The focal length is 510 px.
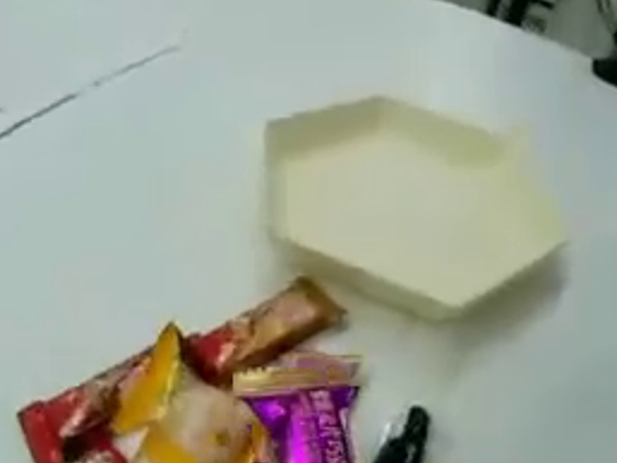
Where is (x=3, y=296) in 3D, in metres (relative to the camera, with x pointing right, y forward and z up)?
(-0.185, 0.266, -0.037)

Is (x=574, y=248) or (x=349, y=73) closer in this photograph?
(x=574, y=248)

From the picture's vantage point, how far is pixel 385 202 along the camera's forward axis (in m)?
0.354

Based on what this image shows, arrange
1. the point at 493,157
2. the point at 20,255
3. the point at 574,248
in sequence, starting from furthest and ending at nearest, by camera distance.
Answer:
the point at 493,157 > the point at 574,248 > the point at 20,255

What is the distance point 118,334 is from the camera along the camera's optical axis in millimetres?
257

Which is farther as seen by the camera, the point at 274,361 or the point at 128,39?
the point at 128,39

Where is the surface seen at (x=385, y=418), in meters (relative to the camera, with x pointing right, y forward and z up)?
(0.038, 0.235, -0.091)

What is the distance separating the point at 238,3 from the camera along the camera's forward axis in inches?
26.80

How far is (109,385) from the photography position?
218 millimetres

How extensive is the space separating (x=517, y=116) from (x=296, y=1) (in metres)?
0.387

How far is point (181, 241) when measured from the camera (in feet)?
1.030

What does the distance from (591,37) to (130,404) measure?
2.753 meters

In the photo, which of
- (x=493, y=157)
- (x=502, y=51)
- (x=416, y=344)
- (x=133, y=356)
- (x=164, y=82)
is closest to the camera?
(x=133, y=356)

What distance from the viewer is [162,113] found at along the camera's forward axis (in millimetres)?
429

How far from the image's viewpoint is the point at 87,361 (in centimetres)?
24.2

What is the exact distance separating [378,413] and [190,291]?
0.411ft

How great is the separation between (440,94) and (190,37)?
29.9 centimetres

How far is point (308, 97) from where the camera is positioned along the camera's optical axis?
0.470 m

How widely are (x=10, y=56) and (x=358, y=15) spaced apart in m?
0.473

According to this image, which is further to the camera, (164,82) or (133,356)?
(164,82)

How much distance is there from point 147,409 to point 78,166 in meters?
0.237

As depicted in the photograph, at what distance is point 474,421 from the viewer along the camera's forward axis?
237mm

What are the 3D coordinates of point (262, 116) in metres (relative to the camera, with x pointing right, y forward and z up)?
(-0.040, 0.434, 0.101)
